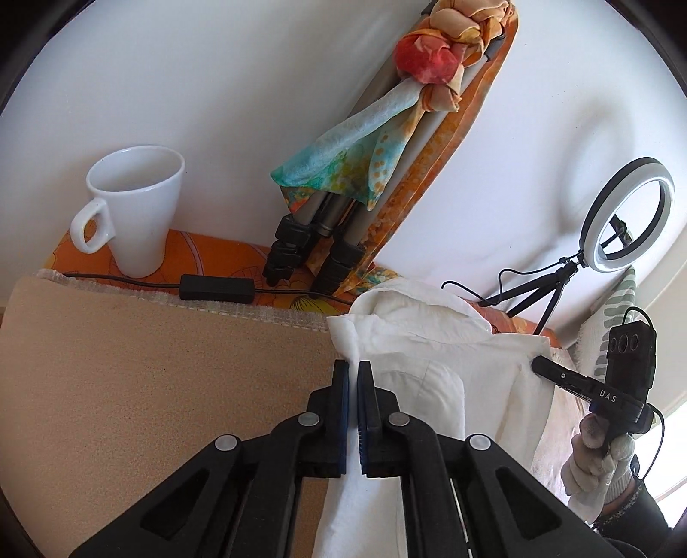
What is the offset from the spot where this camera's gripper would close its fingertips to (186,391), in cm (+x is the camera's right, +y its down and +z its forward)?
(-10.7, 3.0, 1.4)

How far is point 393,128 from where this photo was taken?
0.443 ft

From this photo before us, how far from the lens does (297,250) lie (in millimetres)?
224

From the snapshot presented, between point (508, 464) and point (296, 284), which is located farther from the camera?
point (296, 284)

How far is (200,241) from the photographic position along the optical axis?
0.239 m

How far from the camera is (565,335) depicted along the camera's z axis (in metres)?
0.692

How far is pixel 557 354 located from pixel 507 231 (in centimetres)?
49.5

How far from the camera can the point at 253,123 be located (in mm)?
169

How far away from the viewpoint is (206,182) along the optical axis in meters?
0.201

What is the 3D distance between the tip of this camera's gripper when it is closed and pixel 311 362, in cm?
8.4

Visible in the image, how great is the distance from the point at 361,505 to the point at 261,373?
0.380 ft

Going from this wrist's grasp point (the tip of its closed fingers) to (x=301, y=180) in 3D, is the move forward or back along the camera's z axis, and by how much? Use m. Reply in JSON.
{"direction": "forward", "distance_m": 0.021}

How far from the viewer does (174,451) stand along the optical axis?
0.115 meters

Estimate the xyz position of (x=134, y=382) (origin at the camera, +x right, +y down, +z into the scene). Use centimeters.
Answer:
(-14.3, 5.9, 12.7)

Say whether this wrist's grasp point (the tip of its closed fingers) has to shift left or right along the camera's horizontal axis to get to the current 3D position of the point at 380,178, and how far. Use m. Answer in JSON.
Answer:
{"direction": "right", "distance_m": 0.022}

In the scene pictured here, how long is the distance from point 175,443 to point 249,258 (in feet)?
0.625

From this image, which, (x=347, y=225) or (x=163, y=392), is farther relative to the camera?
(x=347, y=225)

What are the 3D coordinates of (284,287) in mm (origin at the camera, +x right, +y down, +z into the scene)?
(-61, -7, 253)

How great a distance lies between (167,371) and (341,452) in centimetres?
14.5

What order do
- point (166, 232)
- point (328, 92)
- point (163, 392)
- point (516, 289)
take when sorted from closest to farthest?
point (163, 392)
point (328, 92)
point (166, 232)
point (516, 289)

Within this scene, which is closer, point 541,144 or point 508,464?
point 508,464

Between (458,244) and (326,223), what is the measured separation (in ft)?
0.651

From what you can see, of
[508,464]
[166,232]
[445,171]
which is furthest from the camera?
[445,171]

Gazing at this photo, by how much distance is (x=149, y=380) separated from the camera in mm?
134

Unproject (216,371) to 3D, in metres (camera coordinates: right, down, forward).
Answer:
(-0.092, 0.054, 0.164)

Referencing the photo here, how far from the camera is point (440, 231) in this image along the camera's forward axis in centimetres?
30.0

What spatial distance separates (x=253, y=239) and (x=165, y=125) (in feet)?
0.506
